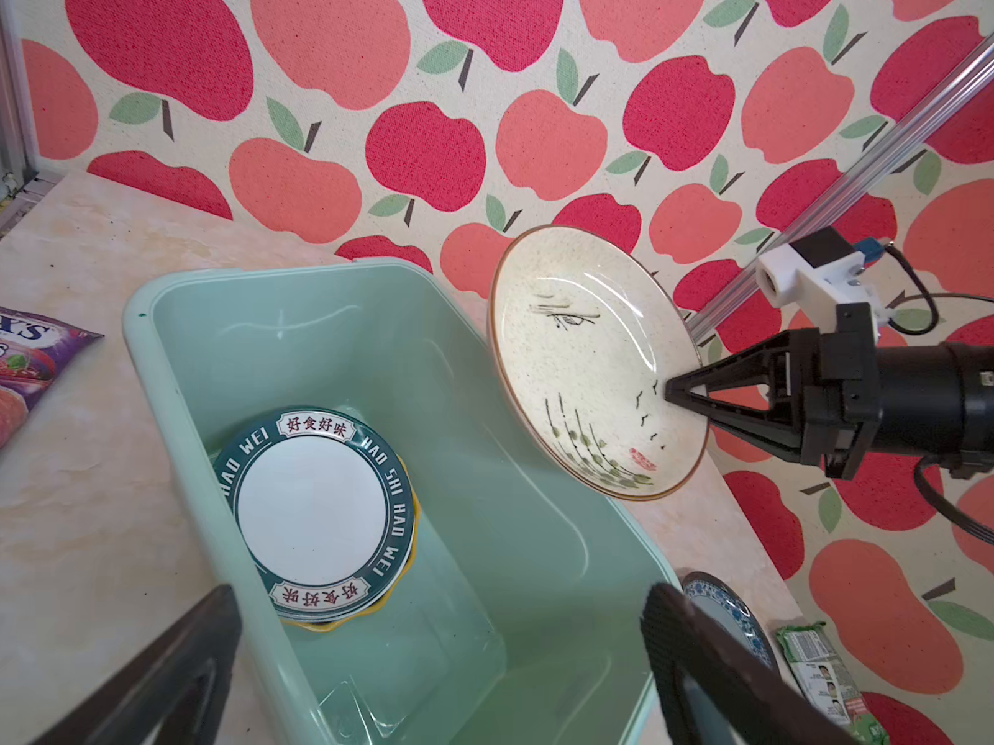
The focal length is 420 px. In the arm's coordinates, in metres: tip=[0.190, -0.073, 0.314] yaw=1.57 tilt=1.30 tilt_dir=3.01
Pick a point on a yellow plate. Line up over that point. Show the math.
Yellow plate: pixel (333, 624)
Where the gripper would land: (321, 707)
Offset right in the picture: about 0.034 m
Offset up in the picture: about 0.077 m
Picture right, in the arm's axes = (cos(yaw), sin(yaw)) = (cos(1.57), sin(1.57)) = (0.001, 1.000)
Picture up, in the arm's axes = (-sin(yaw), cos(yaw)) = (-1.000, 0.001)
Move = offset right * picture right + offset up * picture up = 0.034 * (0.001, 1.000) + 0.077 * (-1.000, 0.001) = (-0.077, 0.034) m
Target = tip + move = (0.190, -0.073) + (-0.077, 0.034) = (0.113, -0.039) m
Length of the move = sqrt((-0.077)^2 + 0.034^2) = 0.084 m
Lined up to begin with (within 0.02 m)? 0.084 >= 0.02, so no
